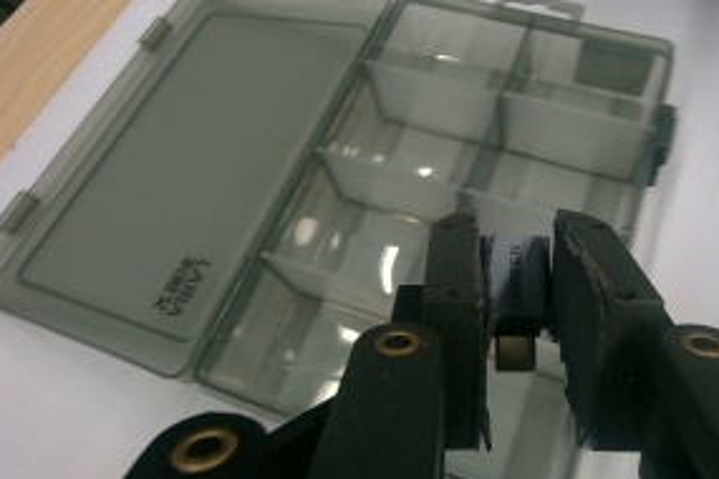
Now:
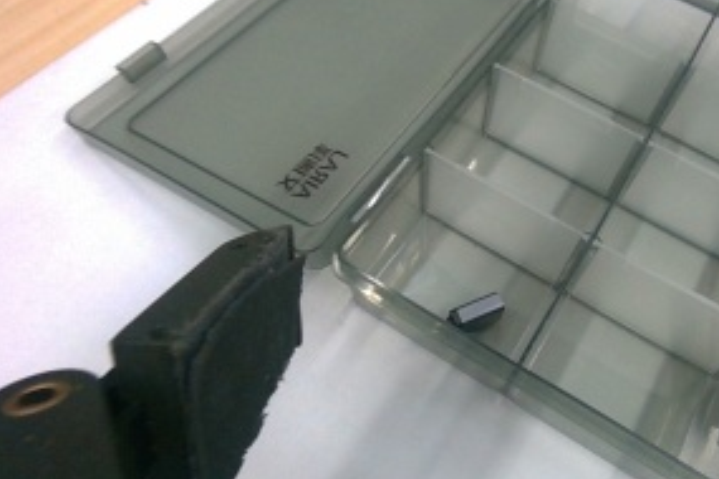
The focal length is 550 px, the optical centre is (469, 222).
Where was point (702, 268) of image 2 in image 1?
hidden
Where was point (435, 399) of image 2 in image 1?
hidden
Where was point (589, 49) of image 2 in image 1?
[417, 95]
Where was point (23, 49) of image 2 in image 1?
out of view
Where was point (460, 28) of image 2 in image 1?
[307, 95]
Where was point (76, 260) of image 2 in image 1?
out of view
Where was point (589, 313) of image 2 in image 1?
hidden
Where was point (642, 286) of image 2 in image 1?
hidden
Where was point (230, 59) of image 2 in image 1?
[99, 186]
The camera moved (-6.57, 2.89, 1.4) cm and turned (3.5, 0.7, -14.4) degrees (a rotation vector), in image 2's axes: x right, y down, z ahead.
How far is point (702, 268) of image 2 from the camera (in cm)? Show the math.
Match in image 1: hidden, so can't triangulate
Depth ≈ 22.0 cm
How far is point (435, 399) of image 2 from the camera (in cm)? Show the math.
Match in image 1: hidden, so can't triangulate
Depth ≈ 18.9 cm
